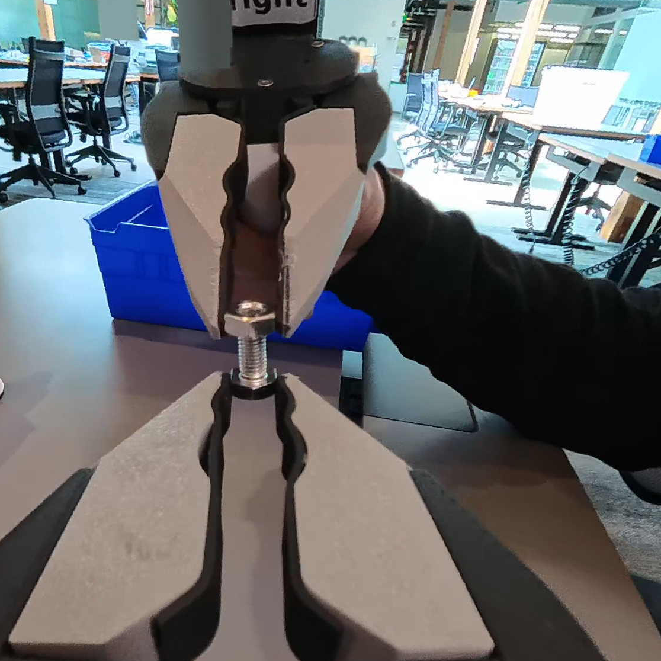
Given 30 centimetres, is the grey table near <54, 284> nearer the camera than that? Answer yes or no.
No.
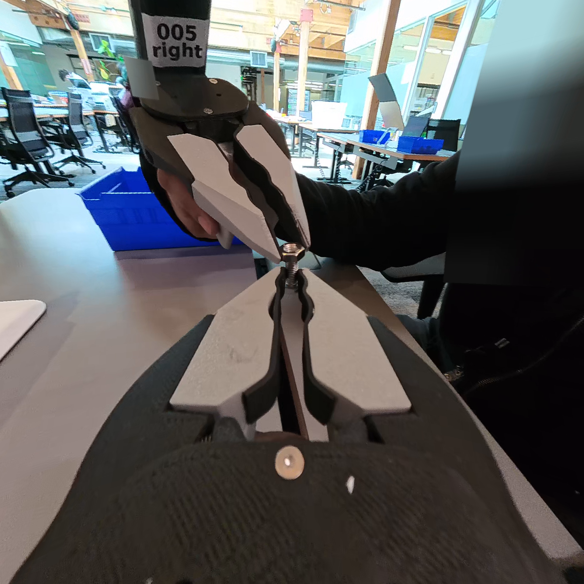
Given 79 centimetres, is the blue bin near <132, 215> nearer the camera than that? Answer yes or no.
Yes.
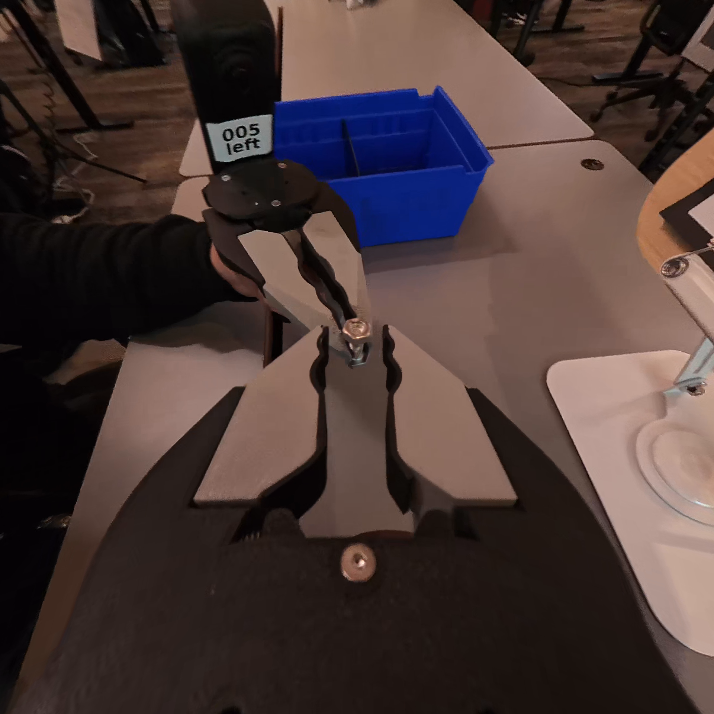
Given 180 centimetres, is pixel <113, 340> nearer the camera than that? Answer yes or no.
Yes.
